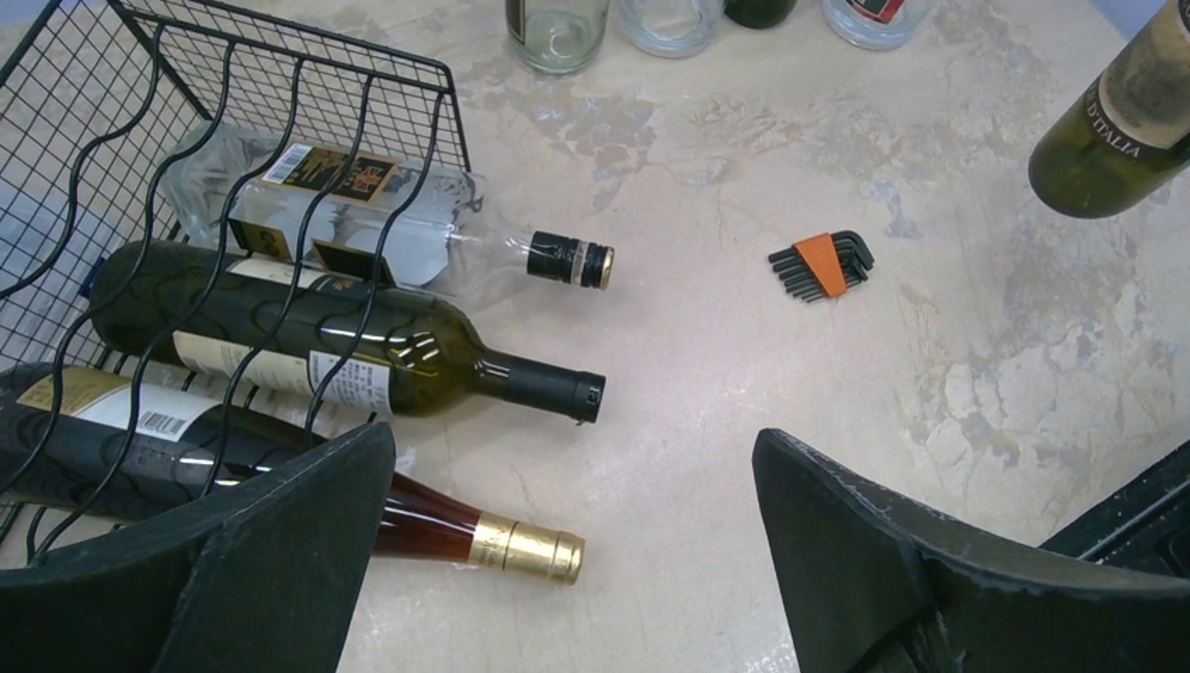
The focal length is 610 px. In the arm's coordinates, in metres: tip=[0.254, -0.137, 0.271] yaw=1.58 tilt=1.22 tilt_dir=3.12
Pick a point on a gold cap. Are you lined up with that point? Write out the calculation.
Gold cap: pixel (518, 547)
Where the gripper would land if lowered straight down: (554, 526)
Gap right in the image ≈ -0.020 m
Gap up in the image ≈ -0.016 m
Image right, in the arm's axes = (cos(yaw), sin(yaw)) = (cos(1.58), sin(1.58)) = (-0.009, 1.000)
Image up, in the arm's axes = (-sin(yaw), cos(yaw)) = (-1.000, -0.009)
Move = gap right · image right + gap up · image up = -0.020 · (-0.009, 1.000) + (-0.016) · (-1.000, -0.009) = (0.016, -0.020) m
Target = tip + move = (0.254, -0.137) + (0.016, -0.020) = (0.270, -0.157) m
Distance to move = √(0.016² + (-0.020)²) = 0.026 m
Lined up (within 0.02 m)? 0.026 ≥ 0.02, so no
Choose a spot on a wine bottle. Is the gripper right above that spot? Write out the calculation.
Wine bottle: pixel (1113, 150)
Where the gripper would land if lowered straight down: (554, 526)
Gap right in the image ≈ 0.322 m
Gap up in the image ≈ 0.207 m
Image right, in the arm's axes = (cos(yaw), sin(yaw)) = (cos(1.58), sin(1.58)) = (-0.009, 1.000)
Image up, in the arm's axes = (-sin(yaw), cos(yaw)) = (-1.000, -0.009)
Move = gap right · image right + gap up · image up = 0.322 · (-0.009, 1.000) + 0.207 · (-1.000, -0.009) = (-0.210, 0.320) m
Target = tip + move = (0.254, -0.137) + (-0.210, 0.320) = (0.044, 0.183) m
Distance to move = √((-0.210)² + 0.320²) = 0.383 m
Lined up (within 0.02 m)? 0.383 ≥ 0.02, so no
